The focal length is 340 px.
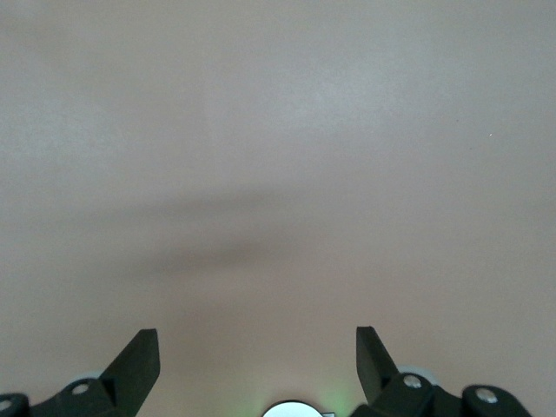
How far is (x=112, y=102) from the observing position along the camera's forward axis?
60.2cm

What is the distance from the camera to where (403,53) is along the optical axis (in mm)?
571

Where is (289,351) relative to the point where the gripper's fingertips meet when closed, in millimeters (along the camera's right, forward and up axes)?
(31, 533, -235)

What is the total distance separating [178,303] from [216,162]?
0.30 metres

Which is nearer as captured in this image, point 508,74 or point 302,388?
point 508,74

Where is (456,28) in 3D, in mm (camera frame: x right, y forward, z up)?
(297, 561, 306)

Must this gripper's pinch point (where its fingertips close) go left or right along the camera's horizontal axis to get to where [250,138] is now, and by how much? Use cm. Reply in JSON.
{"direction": "left", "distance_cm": 4.3}

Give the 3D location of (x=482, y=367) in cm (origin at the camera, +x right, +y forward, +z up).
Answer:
(42.1, 69.3, -32.9)

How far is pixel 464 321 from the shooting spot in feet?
2.20

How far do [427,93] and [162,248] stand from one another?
56.9 cm

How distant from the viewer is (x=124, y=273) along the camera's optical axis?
671 mm

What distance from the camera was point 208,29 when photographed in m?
0.57

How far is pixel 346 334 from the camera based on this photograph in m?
0.69

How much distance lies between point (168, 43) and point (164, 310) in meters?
0.51

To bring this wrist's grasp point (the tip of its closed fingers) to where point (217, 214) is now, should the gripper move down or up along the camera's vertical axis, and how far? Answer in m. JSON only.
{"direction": "up", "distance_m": 0.052}

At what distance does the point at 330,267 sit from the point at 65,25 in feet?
2.11

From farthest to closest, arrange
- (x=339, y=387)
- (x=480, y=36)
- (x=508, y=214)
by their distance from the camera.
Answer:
1. (x=339, y=387)
2. (x=508, y=214)
3. (x=480, y=36)

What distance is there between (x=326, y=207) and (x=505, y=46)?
407 mm

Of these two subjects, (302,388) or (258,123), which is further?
(302,388)

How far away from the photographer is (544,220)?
24.56 inches

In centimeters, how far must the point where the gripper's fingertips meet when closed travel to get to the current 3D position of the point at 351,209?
49.2

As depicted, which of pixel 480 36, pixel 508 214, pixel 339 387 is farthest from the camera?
pixel 339 387

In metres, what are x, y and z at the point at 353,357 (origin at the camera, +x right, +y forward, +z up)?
(0.152, 0.696, -0.307)

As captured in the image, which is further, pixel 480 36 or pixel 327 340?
pixel 327 340

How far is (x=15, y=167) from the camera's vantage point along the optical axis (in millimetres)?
631

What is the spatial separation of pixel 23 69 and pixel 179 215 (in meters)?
0.38

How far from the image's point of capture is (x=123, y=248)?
660mm
